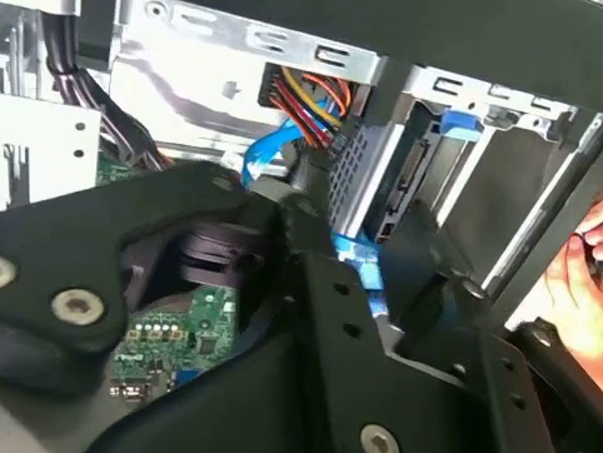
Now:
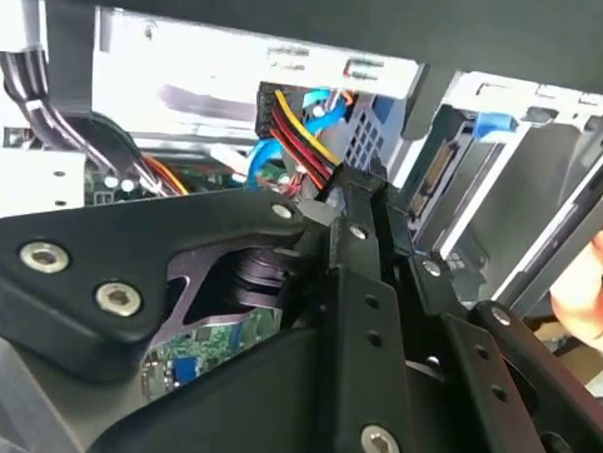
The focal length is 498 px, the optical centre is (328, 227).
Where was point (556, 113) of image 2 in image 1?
[516, 118]
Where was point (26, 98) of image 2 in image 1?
[62, 71]
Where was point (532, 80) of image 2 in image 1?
[483, 79]
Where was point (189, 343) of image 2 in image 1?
[194, 355]
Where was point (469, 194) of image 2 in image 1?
[444, 192]
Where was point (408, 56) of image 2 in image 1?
[369, 47]
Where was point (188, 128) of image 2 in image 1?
[207, 142]
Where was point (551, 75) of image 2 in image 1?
[498, 75]
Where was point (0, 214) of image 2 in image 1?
[29, 158]
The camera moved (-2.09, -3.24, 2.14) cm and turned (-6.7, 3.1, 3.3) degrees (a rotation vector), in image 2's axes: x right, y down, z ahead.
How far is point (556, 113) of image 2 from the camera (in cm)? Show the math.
Match in image 1: (516, 118)
Lens distortion: small
With the camera's turn undone = (516, 118) rotated by (6.7, -3.1, -3.3) degrees = (483, 48)
Shift in x = 483 - 556 = -73 px
Pixels from centre = 483 - 328 = 155 px
Depth = (focal length * move right - pixels from centre * move ahead) / shift = (498 * (-2.09) - 155 * 2.14) / (-73) = (-1040.82 - 331.7) / (-73) = -1372.52 / (-73) = 18.8 cm
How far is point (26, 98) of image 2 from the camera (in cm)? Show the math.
Match in image 1: (62, 71)
Lens distortion: small
With the camera's turn undone = (62, 71) rotated by (6.7, -3.1, -3.3) degrees = (2, 16)
Shift in y = 16 - 98 = -82 px
Pixels from centre = 16 - 227 = -211 px
Depth = (focal length * move down - pixels from centre * move ahead) / shift = (498 * (-3.24) - (-211) * 2.14) / (-82) = (-1613.52 - (-451.54)) / (-82) = -1161.98 / (-82) = 14.2 cm
